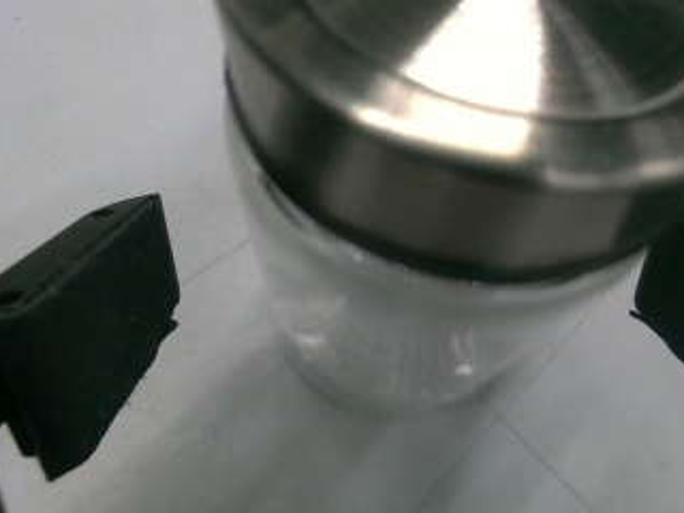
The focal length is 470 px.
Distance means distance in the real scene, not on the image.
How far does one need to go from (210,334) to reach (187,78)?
0.361 feet

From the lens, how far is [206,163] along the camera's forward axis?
169mm

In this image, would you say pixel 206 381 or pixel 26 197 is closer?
pixel 206 381

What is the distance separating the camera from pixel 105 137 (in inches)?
6.82

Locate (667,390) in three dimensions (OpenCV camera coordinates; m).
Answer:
(0.100, 0.041, 0.134)

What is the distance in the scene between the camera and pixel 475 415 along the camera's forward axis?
12.9 cm

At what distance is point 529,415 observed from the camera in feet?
0.426

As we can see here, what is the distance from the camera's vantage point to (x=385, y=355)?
5.03 inches

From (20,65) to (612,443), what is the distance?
0.812 feet

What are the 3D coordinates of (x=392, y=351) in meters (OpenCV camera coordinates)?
(0.014, 0.026, 0.126)

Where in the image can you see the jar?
(407, 330)

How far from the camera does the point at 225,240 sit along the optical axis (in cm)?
15.4

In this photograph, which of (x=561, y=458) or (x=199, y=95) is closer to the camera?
(x=561, y=458)

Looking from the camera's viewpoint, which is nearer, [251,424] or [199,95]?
[251,424]

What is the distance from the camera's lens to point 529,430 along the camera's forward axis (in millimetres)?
128

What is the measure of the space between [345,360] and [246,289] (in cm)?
3.8

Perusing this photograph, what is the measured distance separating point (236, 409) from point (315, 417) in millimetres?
22

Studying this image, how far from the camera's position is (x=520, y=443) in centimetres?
12.6
